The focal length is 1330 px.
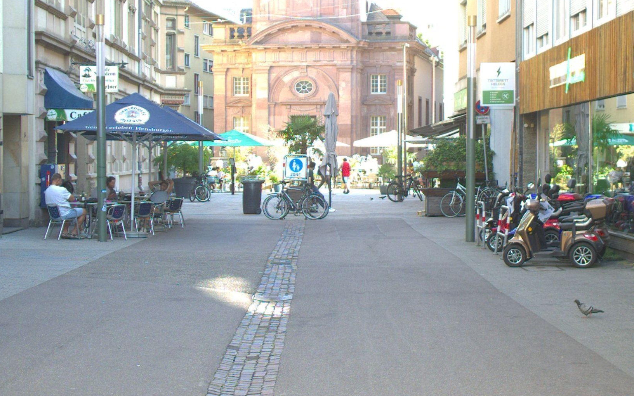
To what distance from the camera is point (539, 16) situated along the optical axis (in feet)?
100

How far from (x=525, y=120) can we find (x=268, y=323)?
2400 centimetres

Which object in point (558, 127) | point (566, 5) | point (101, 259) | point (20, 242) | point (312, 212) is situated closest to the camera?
point (101, 259)

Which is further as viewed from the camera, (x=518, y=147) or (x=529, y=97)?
(x=518, y=147)

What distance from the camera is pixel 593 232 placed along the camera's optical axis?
19.9m

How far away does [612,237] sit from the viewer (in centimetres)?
2011

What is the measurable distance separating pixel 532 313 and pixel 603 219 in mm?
5631

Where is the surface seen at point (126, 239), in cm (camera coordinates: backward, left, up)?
(-2708, 388, -83)

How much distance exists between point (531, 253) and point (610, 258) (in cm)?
117

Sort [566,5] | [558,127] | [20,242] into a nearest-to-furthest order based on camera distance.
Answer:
1. [20,242]
2. [566,5]
3. [558,127]

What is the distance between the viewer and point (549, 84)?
2878 centimetres

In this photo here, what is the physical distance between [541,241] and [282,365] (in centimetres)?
1003

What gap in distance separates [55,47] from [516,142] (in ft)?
42.8

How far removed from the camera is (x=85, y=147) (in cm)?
3547

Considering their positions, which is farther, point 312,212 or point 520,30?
point 312,212

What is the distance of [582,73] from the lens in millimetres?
24701

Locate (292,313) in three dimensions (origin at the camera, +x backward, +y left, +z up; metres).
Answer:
(-15.15, 0.28, -1.31)

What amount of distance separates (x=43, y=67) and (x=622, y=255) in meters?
13.8

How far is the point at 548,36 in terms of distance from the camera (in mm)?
29141

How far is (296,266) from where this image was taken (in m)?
21.1

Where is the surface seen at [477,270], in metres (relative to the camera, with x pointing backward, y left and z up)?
(-19.71, -2.37, -1.06)

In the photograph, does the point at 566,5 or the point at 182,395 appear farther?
the point at 566,5

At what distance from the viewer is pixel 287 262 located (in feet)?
71.0
